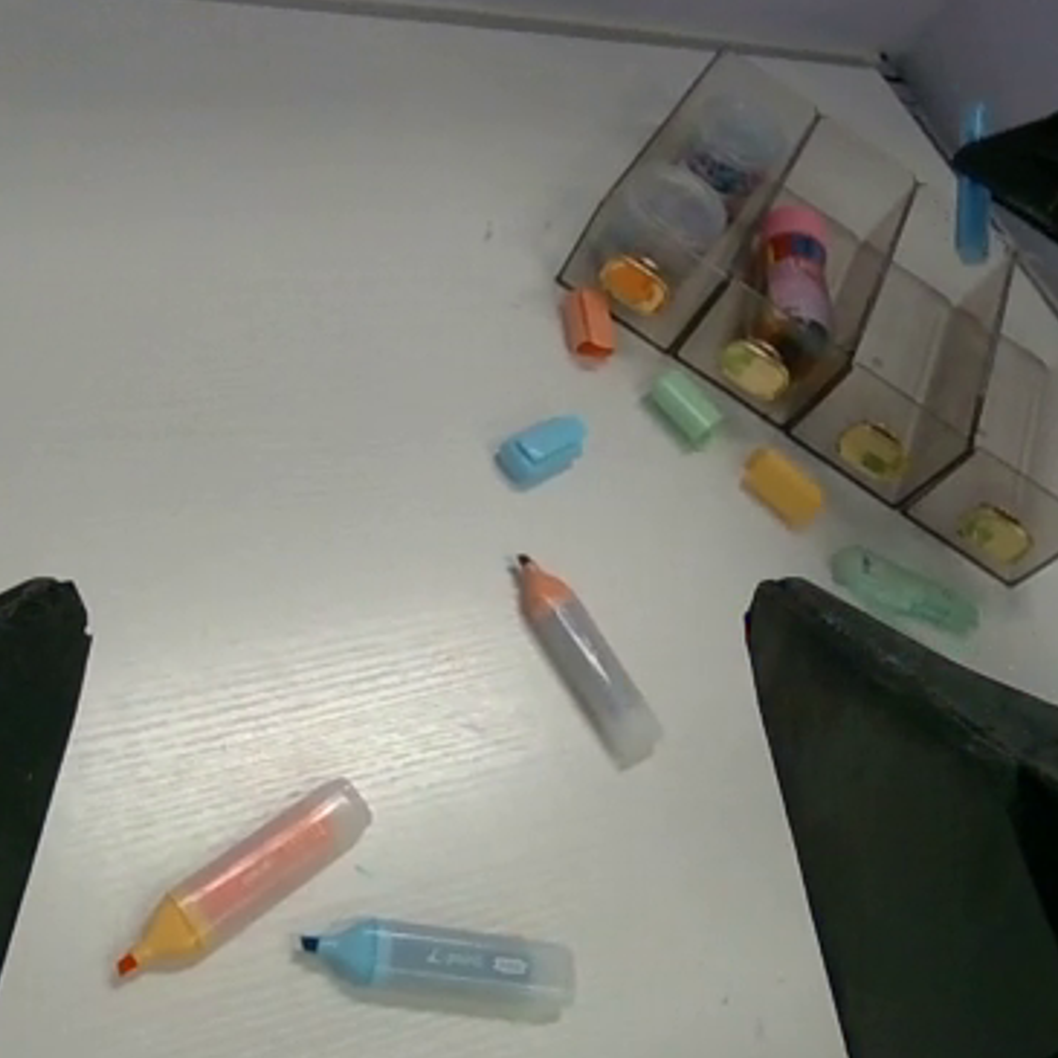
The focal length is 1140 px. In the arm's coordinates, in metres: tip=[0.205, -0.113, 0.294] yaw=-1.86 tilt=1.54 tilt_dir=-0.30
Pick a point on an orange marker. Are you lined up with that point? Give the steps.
Orange marker: at (285, 853)
Where the gripper would land if lowered vertically: (141, 1031)
Gap right in the image ≈ 0.040 m
Gap up in the image ≈ 0.059 m
Image right, in the arm's axes = (cos(yaw), sin(yaw)) = (cos(-1.86), sin(-1.86)) = (-0.285, -0.958)
Image up, in the arm's axes = (-sin(yaw), cos(yaw)) = (0.958, -0.285)
Move = gap right × image right + gap up × image up = 0.040 × (-0.285, -0.958) + 0.059 × (0.958, -0.285) = (0.045, -0.055) m
Target = tip + move = (0.205, -0.113) + (0.045, -0.055) = (0.250, -0.168) m
Distance to move = √(0.045² + (-0.055)²) = 0.071 m
Lined up (within 0.02 m)? 0.071 ≥ 0.02, so no
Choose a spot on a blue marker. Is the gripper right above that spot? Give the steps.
Blue marker: at (459, 969)
Where the gripper would land if lowered vertically: (141, 1031)
Gap right in the image ≈ 0.107 m
Gap up in the image ≈ 0.026 m
Image right, in the arm's axes = (cos(yaw), sin(yaw)) = (cos(-1.86), sin(-1.86)) = (-0.285, -0.958)
Image up, in the arm's axes = (-sin(yaw), cos(yaw)) = (0.958, -0.285)
Move = gap right × image right + gap up × image up = 0.107 × (-0.285, -0.958) + 0.026 × (0.958, -0.285) = (-0.006, -0.110) m
Target = tip + move = (0.205, -0.113) + (-0.006, -0.110) = (0.199, -0.223) m
Distance to move = √((-0.006)² + (-0.110)²) = 0.110 m
Lined up (within 0.02 m)? 0.110 ≥ 0.02, so no
